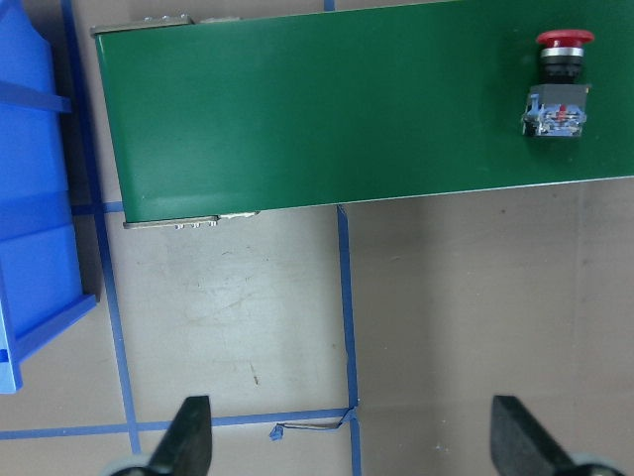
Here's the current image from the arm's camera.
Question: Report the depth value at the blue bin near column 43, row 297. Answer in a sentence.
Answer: That's 0.393 m.

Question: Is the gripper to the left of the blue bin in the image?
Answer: no

